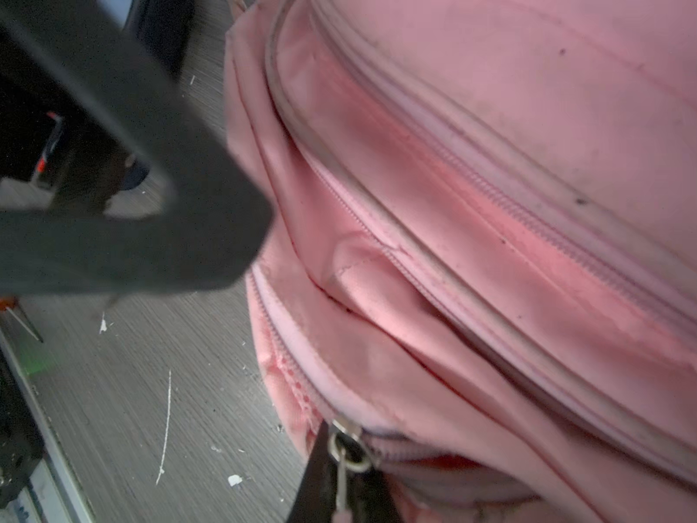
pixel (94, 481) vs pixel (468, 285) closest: pixel (468, 285)
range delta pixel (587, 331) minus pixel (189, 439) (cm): -13.8
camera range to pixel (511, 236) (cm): 8.9
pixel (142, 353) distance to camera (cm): 25.5
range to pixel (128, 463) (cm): 23.8
